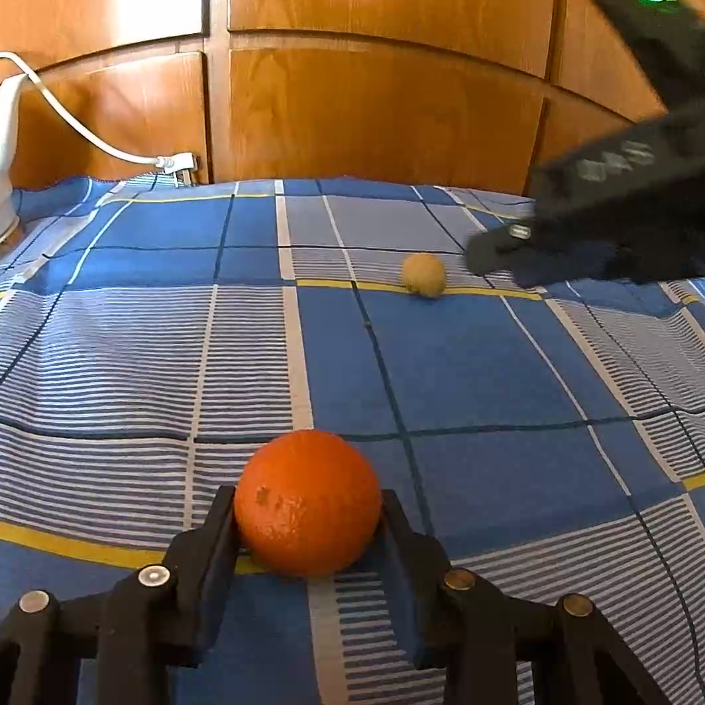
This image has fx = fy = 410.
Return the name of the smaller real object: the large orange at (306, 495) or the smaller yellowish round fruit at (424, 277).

The smaller yellowish round fruit.

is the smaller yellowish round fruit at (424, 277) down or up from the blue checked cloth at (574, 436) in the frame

Up.

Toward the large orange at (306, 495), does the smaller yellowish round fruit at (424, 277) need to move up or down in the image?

Down.

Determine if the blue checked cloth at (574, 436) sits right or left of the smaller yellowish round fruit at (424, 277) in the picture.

Right.

